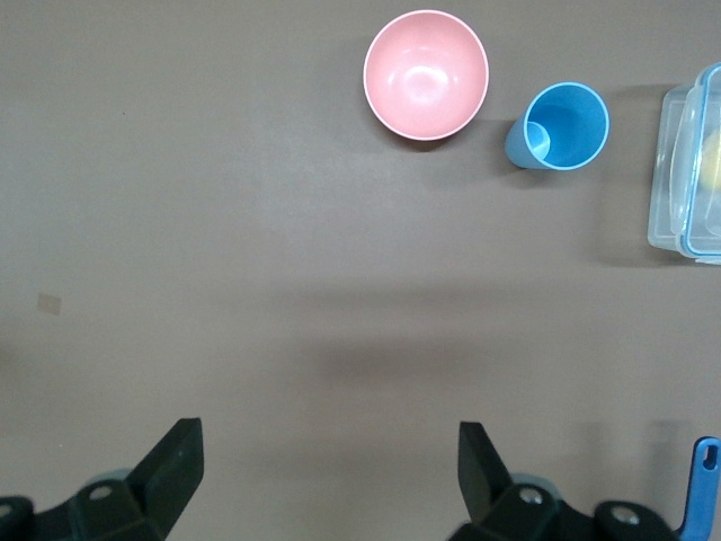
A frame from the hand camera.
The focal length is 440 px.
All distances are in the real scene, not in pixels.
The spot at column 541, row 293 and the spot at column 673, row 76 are 300 millimetres apart.
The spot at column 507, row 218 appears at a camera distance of 536 millimetres.
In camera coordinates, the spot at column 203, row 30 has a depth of 515 millimetres.
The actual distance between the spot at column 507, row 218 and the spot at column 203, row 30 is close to 430 millimetres.
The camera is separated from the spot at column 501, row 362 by 557 millimetres.
